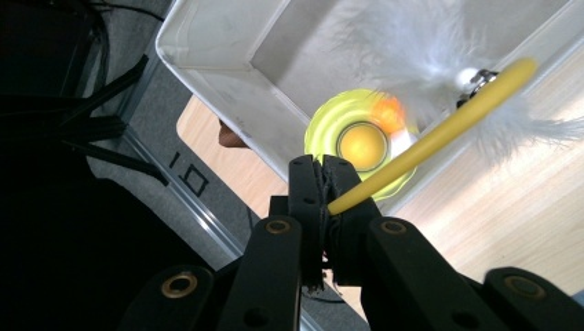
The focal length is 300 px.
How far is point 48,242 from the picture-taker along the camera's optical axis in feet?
3.24

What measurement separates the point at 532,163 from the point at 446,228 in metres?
0.13

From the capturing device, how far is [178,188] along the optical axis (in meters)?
1.41

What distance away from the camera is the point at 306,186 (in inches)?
3.87

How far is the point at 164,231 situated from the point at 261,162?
1008 millimetres

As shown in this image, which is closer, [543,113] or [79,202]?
[543,113]

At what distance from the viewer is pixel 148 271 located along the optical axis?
1114mm

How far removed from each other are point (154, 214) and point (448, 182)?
129.2 cm

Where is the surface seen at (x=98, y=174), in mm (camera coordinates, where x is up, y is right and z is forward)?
(-42, -934, 1433)

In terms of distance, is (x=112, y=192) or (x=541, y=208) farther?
(x=112, y=192)

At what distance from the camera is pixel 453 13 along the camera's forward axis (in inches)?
13.42

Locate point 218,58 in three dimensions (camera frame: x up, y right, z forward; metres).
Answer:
(0.138, -0.095, 0.385)

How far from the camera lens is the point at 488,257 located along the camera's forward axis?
0.41 metres

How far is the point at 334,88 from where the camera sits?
424mm

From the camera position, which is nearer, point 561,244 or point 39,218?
point 561,244

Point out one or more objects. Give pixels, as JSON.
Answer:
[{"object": "yellow rod", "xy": [440, 135]}]

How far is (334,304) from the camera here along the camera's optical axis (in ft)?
4.14

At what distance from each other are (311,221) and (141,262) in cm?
124.1
